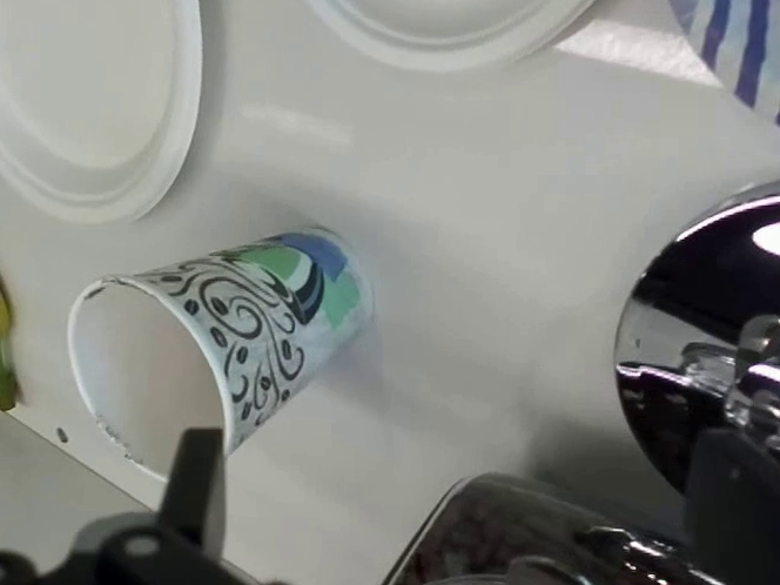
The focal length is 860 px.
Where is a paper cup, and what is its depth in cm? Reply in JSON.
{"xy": [208, 335], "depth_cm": 30.1}
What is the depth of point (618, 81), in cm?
28.6
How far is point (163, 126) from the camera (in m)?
0.414
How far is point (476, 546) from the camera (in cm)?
28.8
